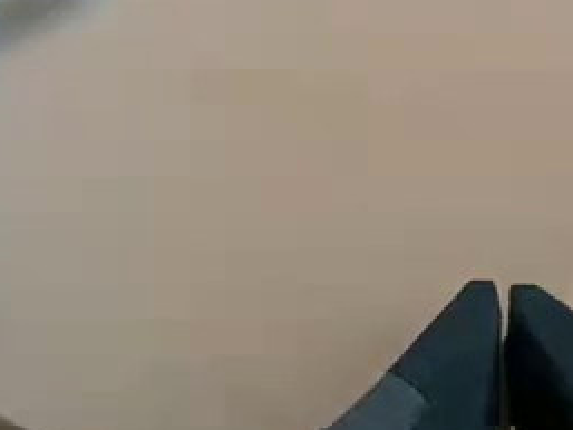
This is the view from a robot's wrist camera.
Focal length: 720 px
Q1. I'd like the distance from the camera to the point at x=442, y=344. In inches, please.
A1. 3.2 inches.

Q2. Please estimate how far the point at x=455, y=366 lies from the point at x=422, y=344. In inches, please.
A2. 0.3 inches.

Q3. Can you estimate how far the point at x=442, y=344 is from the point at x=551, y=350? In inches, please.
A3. 0.5 inches.

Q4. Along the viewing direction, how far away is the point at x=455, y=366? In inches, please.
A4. 2.9 inches.

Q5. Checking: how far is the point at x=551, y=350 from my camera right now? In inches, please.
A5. 3.1 inches.

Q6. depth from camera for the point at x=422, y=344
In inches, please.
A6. 3.2 inches.

